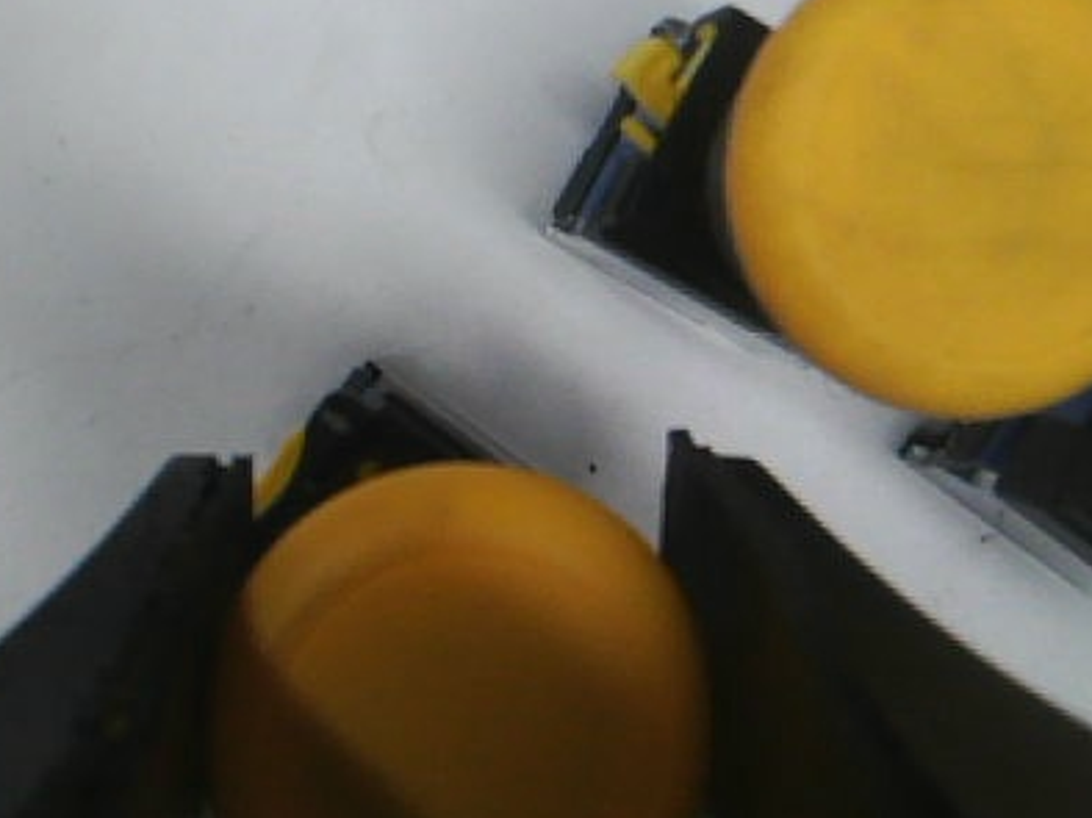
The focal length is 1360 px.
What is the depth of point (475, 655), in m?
0.102
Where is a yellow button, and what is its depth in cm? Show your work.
Pixel: (464, 702)
Opposite edges: (214, 714), (705, 714)
Apparent span = 705 − 214 = 491 px
Actual span ≈ 3.8 cm
Depth = focal length × actual span / apparent span = 1360 × 3.8 / 491 = 10.5 cm
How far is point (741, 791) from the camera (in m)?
0.101
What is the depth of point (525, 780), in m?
0.100
